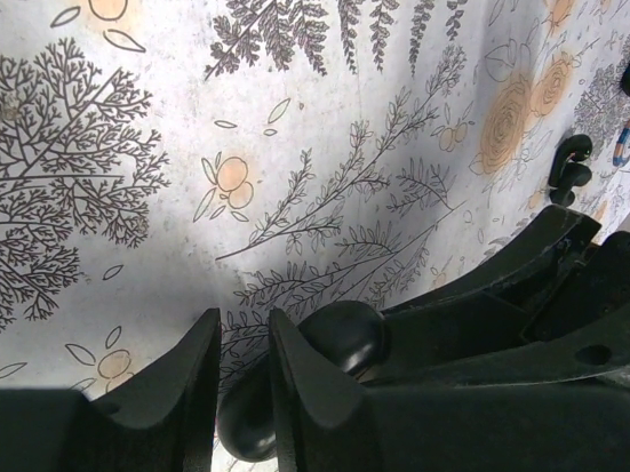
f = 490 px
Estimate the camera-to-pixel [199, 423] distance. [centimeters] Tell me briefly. That's 9.0 centimetres.
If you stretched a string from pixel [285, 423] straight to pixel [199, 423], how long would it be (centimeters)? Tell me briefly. approx 1.7 centimetres
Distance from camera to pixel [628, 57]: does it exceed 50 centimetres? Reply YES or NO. NO
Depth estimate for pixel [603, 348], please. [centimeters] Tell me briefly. I'd estimate 14.6 centimetres.
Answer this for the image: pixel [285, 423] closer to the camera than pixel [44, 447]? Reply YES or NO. NO
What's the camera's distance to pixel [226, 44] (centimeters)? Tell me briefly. The camera is 11.8 centimetres from pixel [226, 44].
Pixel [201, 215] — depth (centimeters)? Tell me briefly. Looks like 13.1 centimetres.
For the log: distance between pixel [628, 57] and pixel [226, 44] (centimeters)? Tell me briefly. It comes to 28.7 centimetres.
